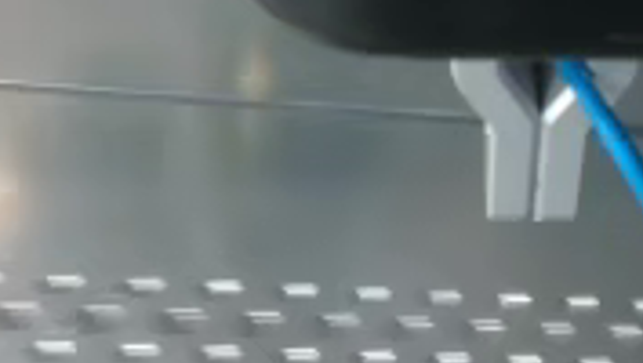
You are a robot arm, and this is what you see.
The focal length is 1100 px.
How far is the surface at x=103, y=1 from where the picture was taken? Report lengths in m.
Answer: 0.367
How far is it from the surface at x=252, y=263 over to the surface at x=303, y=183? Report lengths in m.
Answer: 0.032
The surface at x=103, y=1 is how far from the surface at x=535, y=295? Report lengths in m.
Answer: 0.170
